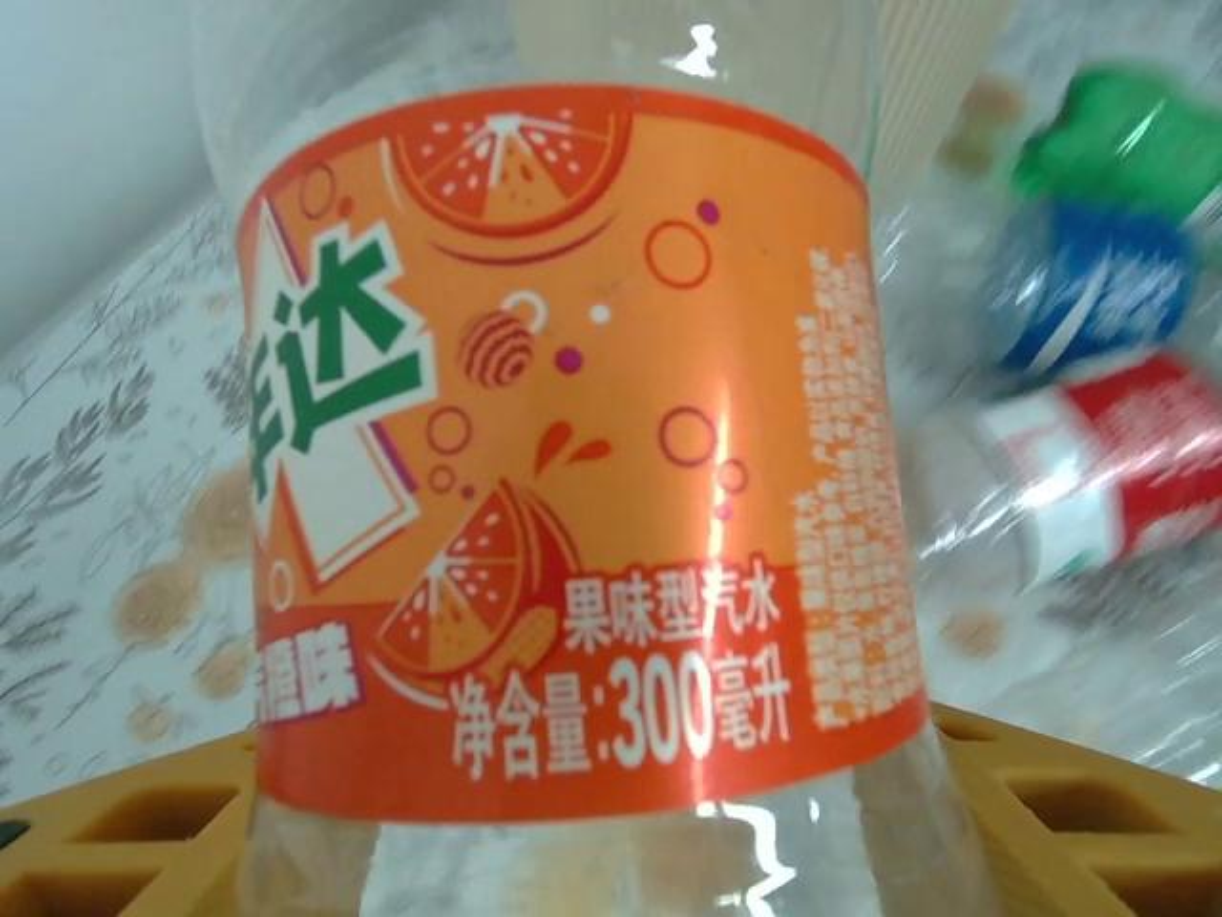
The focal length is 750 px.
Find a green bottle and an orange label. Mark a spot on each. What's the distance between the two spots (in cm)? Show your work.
Green bottle: at (1131, 142), depth ≈ 28.6 cm
Orange label: at (583, 572), depth ≈ 5.1 cm
Difference in the image plane ≈ 24.2 cm
Depth difference = 28.6 − 5.1 = 23.5 cm
Distance = √(difference in the image plane² + depth difference²) = √(24.2² + 23.5²) = 33.7 cm
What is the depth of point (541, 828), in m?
0.049
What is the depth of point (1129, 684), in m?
0.232
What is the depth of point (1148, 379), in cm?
21.5
